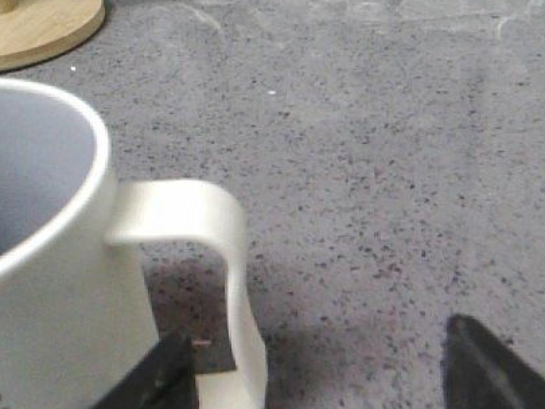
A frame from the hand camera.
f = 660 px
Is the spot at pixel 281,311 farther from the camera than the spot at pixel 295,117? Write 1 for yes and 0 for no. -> 0
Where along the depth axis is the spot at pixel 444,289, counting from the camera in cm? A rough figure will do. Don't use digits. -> twenty-two centimetres
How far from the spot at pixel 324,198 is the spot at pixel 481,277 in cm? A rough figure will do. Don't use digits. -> seven centimetres
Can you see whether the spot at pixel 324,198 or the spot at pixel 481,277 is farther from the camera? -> the spot at pixel 324,198
